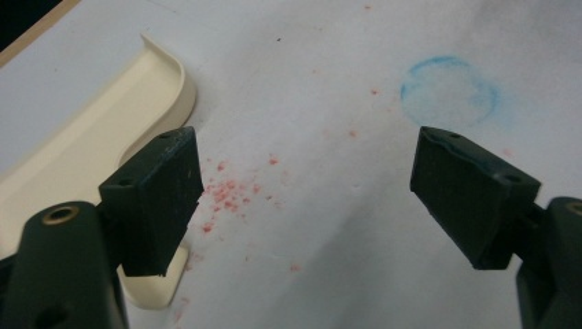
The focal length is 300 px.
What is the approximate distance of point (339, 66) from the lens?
184mm

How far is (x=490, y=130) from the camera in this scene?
140mm

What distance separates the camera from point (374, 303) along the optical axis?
12.3 cm

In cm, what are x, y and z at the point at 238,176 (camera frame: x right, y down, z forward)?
(-3.0, 0.6, 17.0)

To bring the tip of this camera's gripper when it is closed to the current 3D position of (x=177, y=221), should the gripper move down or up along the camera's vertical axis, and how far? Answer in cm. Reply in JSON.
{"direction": "down", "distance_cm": 2.2}

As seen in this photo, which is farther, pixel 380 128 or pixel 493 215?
pixel 380 128

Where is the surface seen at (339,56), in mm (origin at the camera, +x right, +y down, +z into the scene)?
(31, -68, 187)

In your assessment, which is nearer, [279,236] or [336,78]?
[279,236]

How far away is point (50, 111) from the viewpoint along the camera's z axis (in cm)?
25.3

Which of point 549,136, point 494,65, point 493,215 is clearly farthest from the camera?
point 494,65

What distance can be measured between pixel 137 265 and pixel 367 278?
0.092 m

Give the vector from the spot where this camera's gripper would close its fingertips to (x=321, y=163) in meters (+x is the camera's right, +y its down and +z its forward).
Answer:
(0.012, 0.004, 0.050)

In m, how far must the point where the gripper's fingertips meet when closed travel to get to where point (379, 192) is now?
0.054

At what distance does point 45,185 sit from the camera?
210mm

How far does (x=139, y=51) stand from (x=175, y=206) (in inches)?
8.79

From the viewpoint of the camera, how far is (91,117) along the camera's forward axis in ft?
0.752

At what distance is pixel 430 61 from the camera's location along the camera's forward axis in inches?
6.58

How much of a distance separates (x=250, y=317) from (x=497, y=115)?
150 mm

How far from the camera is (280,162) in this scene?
16.6 cm

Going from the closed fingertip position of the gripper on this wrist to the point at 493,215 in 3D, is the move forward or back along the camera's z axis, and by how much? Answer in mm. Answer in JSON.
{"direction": "back", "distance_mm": 34}

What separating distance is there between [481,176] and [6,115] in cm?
36.6

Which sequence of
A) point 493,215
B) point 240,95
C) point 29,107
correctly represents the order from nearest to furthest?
point 493,215 → point 240,95 → point 29,107

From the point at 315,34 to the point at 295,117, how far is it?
0.220 feet

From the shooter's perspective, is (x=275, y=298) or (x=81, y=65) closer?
(x=275, y=298)

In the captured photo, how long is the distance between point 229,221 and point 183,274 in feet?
0.116

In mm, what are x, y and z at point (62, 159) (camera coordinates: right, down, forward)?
(-169, -4, 218)

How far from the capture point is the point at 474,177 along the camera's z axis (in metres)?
0.079
